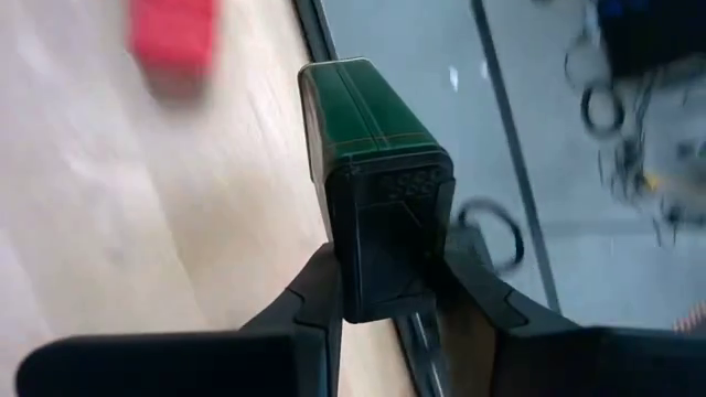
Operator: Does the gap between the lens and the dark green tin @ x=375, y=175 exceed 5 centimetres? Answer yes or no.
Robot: yes
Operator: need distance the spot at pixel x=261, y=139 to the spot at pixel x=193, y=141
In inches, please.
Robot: roughly 2.2 inches
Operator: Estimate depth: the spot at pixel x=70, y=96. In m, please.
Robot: roughly 0.257 metres
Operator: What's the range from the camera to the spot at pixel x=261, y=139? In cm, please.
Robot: roughly 31.3 centimetres
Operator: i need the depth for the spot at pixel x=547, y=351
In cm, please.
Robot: roughly 4.7 centimetres
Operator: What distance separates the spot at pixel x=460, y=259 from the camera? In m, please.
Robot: roughly 0.094 metres
